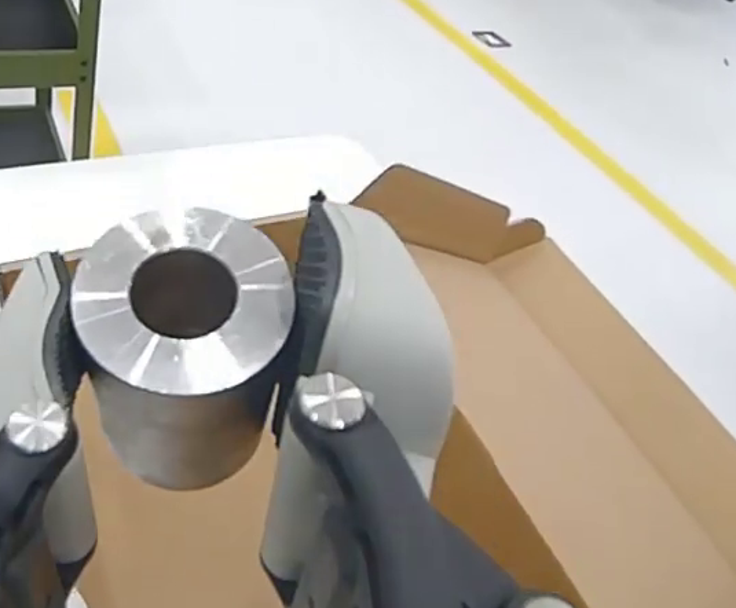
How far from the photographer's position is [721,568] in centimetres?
46.0

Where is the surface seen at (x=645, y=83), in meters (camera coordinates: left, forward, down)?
(-0.962, 2.507, -0.781)

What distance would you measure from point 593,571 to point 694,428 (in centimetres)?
21.8

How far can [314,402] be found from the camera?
0.301ft

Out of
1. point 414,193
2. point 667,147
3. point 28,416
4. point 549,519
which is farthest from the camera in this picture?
point 667,147

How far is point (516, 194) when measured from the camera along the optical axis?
5.834 feet

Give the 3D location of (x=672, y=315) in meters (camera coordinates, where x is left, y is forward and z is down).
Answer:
(-0.662, 1.642, 0.023)

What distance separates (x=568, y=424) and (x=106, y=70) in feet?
5.218

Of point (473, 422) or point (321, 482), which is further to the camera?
point (473, 422)

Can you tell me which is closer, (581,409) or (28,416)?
(28,416)

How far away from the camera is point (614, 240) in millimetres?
1775

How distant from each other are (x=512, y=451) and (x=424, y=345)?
0.919 ft

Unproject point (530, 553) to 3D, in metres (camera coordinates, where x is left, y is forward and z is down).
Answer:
(-0.074, 0.343, 0.119)

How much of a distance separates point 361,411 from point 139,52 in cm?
188.4

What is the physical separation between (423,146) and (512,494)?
1547mm

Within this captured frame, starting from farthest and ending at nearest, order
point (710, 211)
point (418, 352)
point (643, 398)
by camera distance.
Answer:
point (710, 211) > point (643, 398) > point (418, 352)

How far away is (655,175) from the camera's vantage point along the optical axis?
2061 mm

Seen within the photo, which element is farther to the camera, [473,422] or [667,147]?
[667,147]

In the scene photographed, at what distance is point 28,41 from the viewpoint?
0.885 meters

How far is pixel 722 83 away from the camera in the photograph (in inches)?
107.12

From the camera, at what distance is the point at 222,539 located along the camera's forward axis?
34.6cm

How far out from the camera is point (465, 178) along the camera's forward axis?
1.762m

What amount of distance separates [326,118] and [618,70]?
130.5 cm
